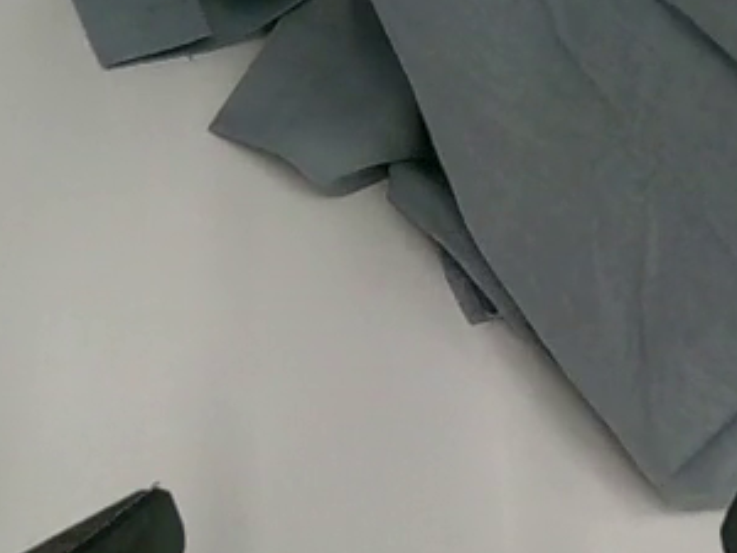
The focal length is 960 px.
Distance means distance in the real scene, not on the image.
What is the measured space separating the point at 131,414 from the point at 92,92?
0.560 ft

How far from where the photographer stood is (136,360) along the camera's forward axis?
0.41 meters

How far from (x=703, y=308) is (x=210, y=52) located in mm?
290

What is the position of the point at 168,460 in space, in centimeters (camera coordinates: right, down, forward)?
(-8.0, 7.5, 39.1)

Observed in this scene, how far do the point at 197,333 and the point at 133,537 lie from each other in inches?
11.78

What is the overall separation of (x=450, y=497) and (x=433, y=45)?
18.7cm

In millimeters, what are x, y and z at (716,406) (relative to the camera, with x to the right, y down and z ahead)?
(139, 51, 368)

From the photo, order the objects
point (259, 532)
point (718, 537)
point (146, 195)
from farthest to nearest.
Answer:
point (146, 195) > point (718, 537) > point (259, 532)

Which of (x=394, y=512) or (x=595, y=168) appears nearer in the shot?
(x=595, y=168)

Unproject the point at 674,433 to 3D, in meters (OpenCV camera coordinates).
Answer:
(0.129, 0.066, 0.389)

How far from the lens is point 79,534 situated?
12.3 centimetres

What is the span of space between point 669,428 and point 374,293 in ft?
0.49

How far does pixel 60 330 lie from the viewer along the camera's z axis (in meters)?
0.41

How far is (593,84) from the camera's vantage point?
0.36 m

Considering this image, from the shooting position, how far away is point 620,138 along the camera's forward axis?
0.36 metres

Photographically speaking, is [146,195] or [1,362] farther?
[146,195]

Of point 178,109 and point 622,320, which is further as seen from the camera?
point 178,109

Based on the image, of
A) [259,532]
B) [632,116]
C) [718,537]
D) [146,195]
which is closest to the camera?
[632,116]

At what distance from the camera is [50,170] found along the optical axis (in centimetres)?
45.7

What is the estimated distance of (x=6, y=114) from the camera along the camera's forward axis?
469 millimetres

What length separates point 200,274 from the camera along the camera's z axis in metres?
0.44

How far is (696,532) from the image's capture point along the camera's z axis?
1.371 feet

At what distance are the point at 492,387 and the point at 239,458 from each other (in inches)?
4.75
